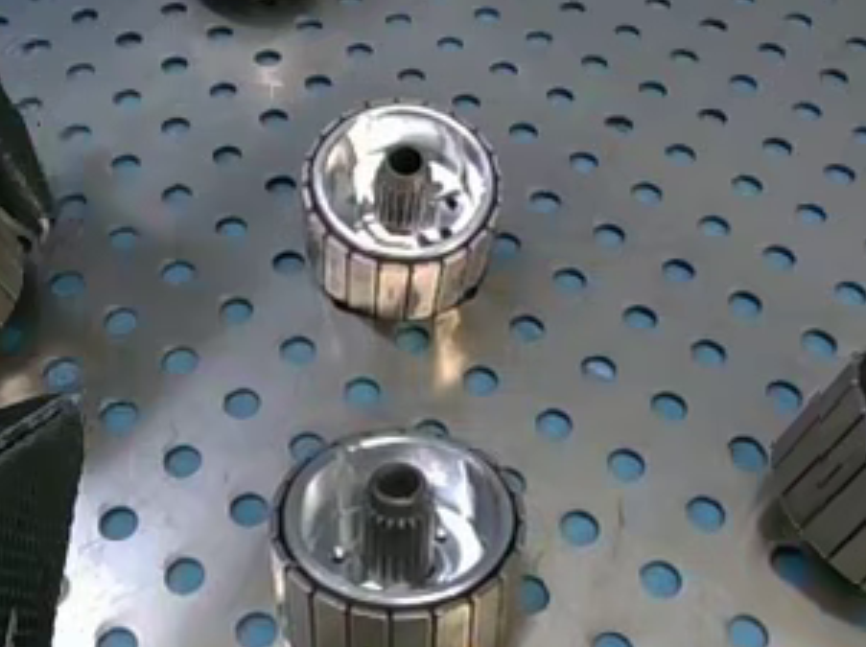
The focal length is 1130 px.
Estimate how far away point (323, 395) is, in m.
0.206
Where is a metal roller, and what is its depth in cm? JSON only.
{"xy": [395, 539], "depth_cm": 15.6}
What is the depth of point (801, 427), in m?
0.183
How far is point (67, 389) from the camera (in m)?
0.204
